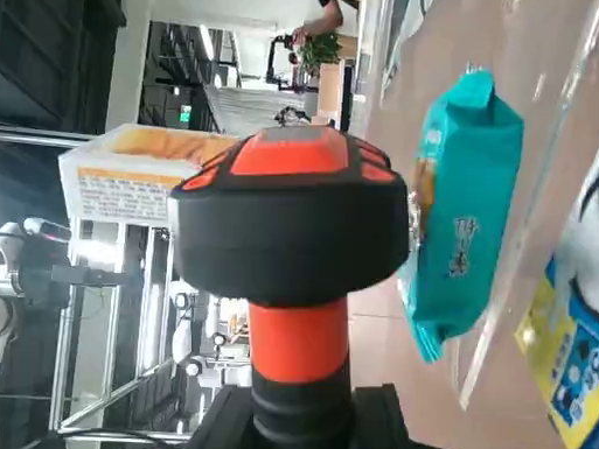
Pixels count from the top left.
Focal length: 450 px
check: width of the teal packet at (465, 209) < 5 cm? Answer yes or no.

yes

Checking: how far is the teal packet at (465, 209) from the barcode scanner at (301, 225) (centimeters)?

11.2 cm or so.

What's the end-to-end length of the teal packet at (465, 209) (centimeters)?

Maybe 12.1 cm.

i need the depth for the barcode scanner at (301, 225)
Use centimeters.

Close to 8.6 cm.

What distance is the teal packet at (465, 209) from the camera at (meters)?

Depth: 0.182 m.

